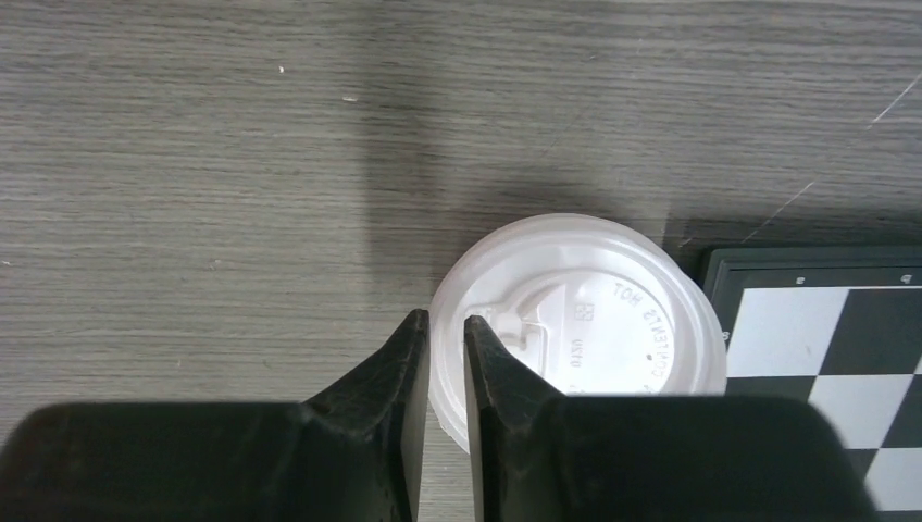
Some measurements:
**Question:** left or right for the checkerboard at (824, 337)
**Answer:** right

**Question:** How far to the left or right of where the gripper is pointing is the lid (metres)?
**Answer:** right: 0.047m

